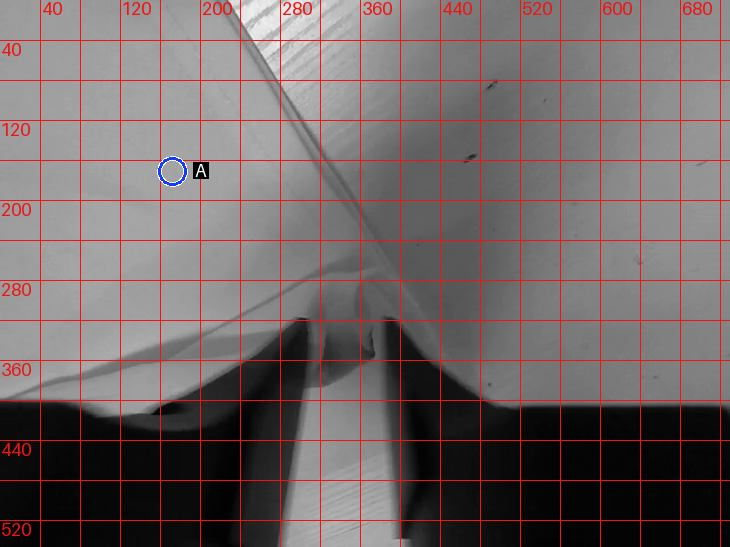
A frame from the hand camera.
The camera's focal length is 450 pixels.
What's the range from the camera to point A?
0.145 m
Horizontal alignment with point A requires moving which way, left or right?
left
